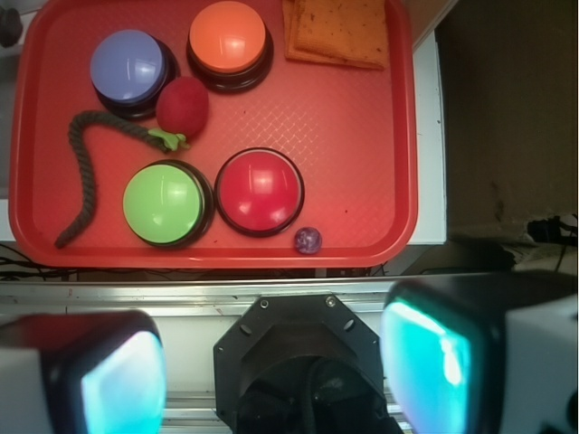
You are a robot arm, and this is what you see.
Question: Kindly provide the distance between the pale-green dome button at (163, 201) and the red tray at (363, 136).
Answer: 20.4 centimetres.

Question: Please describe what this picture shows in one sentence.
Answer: The picture is a view from above of a tray holding several coloured dome buttons, a toy with a rope tail, orange cloth-like squares and a small purple ball, with dark gripper hardware in the foreground.

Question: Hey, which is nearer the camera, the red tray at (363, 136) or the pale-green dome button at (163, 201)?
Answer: The pale-green dome button.

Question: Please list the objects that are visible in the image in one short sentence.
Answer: A red tray, four dome buttons, a red toy with a rope tail, orange squares, a small purple ball and parts of a gripper are visible.

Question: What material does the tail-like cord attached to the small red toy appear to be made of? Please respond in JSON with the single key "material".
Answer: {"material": "braided rope"}

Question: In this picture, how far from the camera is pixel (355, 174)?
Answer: 30.0 centimetres.

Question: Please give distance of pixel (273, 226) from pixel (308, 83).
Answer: 15.2 centimetres.

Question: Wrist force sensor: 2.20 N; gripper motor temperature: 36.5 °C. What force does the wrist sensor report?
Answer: 2.20 N

